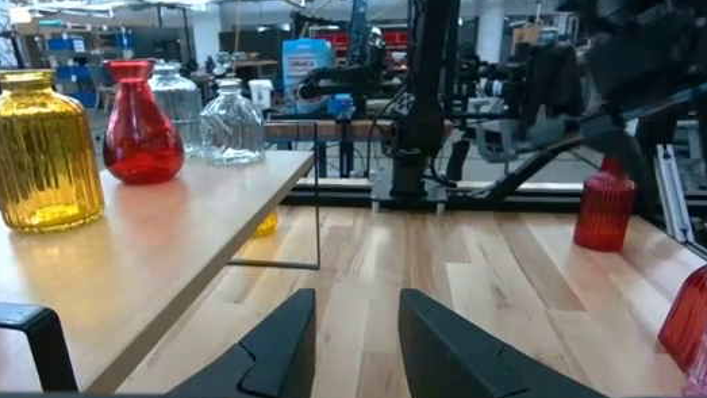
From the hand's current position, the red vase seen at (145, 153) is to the left.
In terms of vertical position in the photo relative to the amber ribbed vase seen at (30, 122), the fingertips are further down.
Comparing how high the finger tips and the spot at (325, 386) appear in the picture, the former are higher.
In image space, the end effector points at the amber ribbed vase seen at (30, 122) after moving up.
